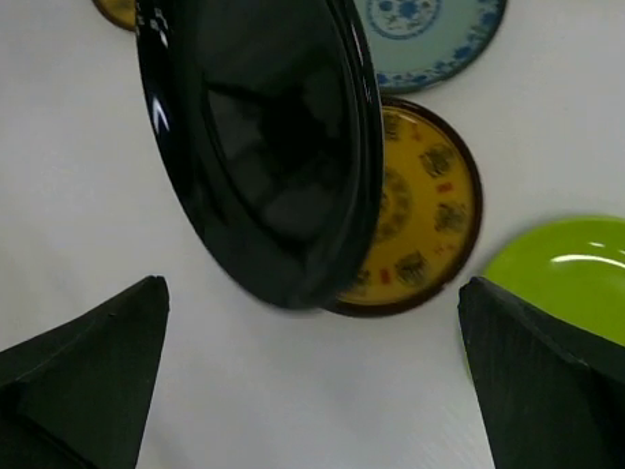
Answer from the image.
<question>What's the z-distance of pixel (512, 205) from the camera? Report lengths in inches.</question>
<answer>14 inches</answer>
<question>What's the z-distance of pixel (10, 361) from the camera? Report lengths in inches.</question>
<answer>4 inches</answer>
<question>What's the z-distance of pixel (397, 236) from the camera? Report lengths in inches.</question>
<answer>14 inches</answer>
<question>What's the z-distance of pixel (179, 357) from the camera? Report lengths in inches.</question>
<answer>16 inches</answer>
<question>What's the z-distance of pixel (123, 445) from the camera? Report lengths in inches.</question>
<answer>5 inches</answer>
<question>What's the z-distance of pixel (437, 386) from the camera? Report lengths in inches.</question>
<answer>14 inches</answer>
